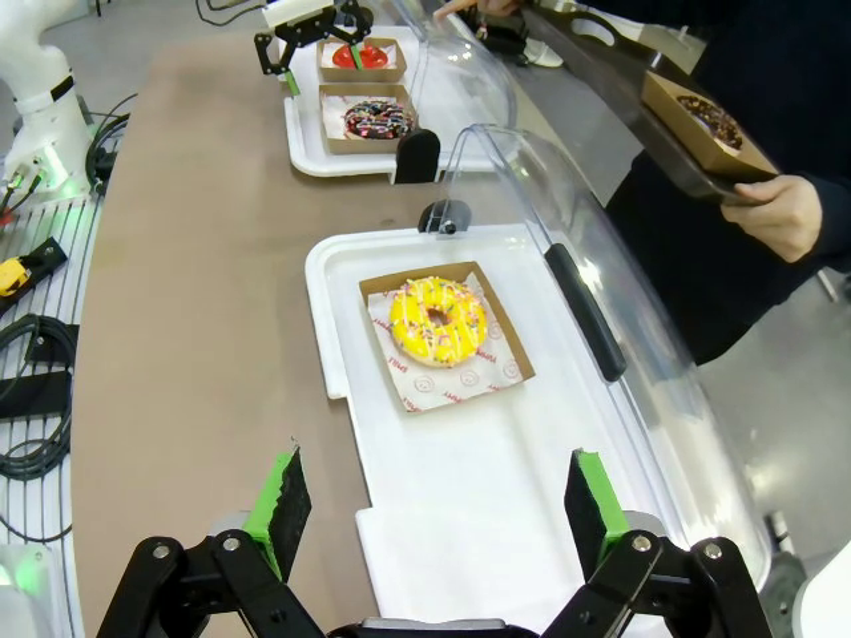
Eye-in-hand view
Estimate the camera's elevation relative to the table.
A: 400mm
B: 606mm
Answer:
A
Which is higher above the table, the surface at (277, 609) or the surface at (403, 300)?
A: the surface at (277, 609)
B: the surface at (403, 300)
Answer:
A
